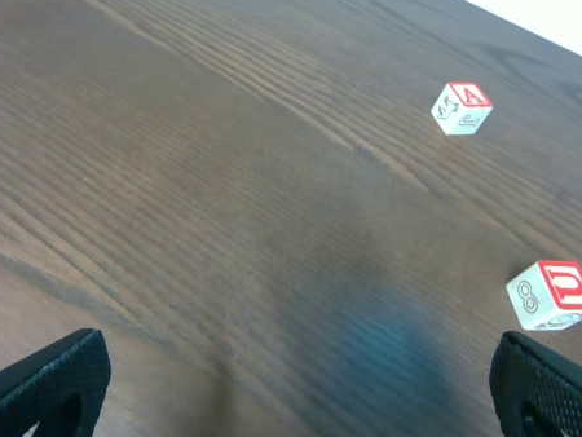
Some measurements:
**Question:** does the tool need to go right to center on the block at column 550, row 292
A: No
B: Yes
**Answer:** B

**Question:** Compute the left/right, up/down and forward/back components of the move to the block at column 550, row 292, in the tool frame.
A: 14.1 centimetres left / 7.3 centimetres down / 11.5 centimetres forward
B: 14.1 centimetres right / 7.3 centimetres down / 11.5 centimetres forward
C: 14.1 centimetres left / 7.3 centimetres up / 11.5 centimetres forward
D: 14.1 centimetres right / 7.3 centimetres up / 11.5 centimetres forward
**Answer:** B

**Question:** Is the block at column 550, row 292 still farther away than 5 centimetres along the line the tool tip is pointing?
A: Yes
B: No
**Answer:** A

